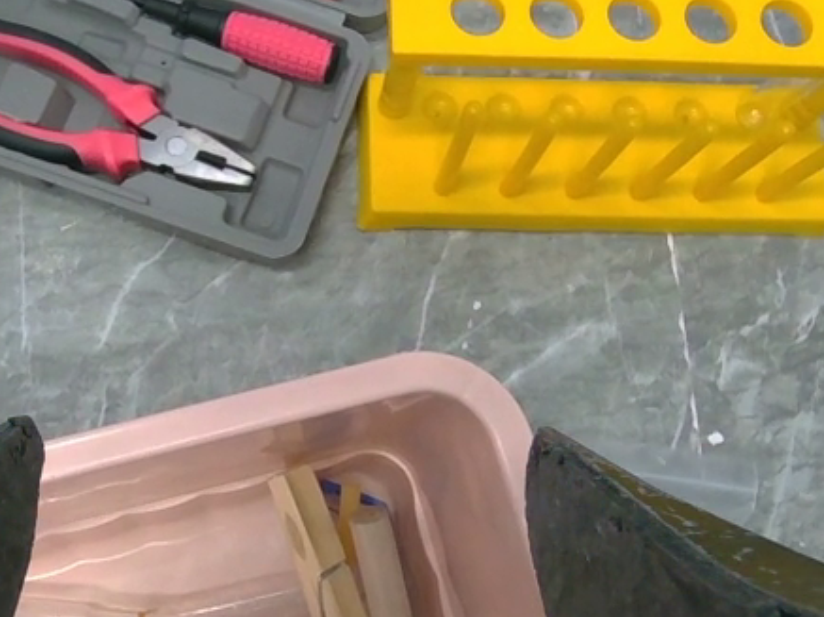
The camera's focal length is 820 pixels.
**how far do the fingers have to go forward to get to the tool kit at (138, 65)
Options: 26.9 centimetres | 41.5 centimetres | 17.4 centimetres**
26.9 centimetres

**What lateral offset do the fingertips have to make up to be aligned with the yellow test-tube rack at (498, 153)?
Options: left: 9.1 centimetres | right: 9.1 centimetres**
right: 9.1 centimetres

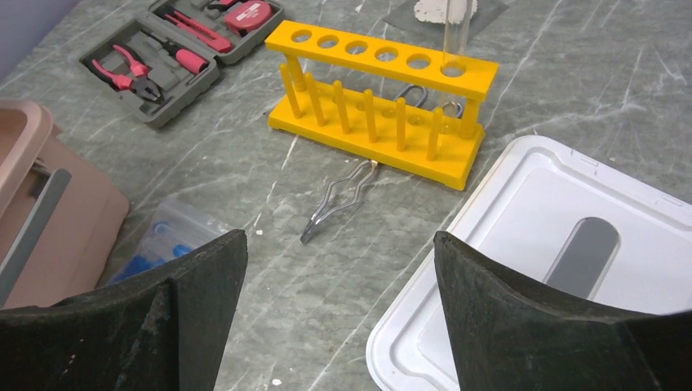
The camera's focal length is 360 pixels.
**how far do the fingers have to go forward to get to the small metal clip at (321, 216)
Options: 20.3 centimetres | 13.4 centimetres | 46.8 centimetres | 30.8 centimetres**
13.4 centimetres

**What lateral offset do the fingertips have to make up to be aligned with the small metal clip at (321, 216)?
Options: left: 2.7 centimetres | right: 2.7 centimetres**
left: 2.7 centimetres

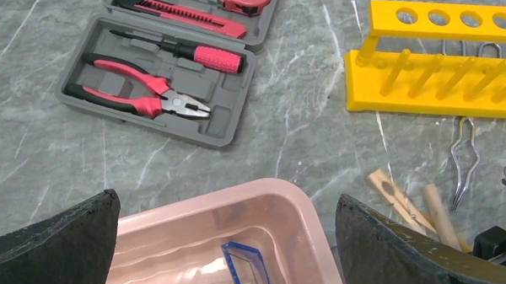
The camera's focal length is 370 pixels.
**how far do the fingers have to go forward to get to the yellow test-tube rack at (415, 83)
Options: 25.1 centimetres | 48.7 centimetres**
25.1 centimetres

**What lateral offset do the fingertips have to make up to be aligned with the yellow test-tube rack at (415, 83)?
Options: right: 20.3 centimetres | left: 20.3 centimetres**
right: 20.3 centimetres

